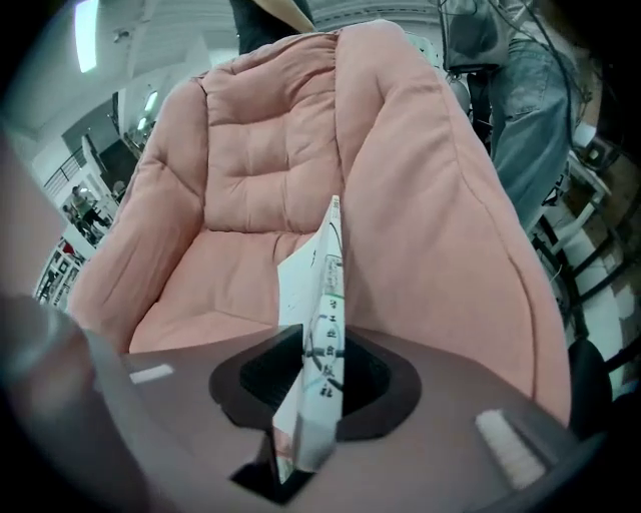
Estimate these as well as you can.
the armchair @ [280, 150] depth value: 28 centimetres
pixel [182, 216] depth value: 27 centimetres
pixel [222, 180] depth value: 31 centimetres
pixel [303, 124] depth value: 25 centimetres
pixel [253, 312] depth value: 23 centimetres
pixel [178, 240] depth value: 26 centimetres
